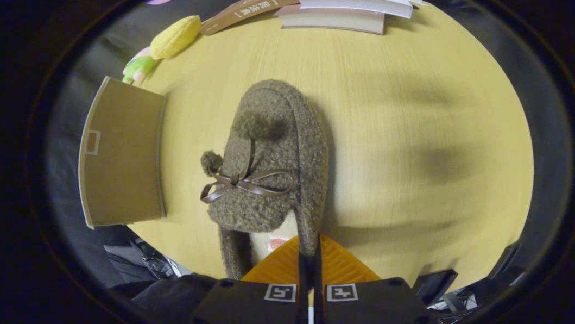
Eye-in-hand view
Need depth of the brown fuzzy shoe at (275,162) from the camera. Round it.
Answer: 12 centimetres
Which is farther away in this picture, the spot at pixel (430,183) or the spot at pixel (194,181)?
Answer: the spot at pixel (194,181)
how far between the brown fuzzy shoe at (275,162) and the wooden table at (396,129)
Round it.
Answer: 12 centimetres
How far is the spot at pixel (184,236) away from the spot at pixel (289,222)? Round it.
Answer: 21 centimetres
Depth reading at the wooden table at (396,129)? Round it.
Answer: 15 centimetres
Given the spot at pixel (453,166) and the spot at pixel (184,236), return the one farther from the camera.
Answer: the spot at pixel (184,236)
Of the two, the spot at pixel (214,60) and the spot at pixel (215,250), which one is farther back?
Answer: the spot at pixel (214,60)
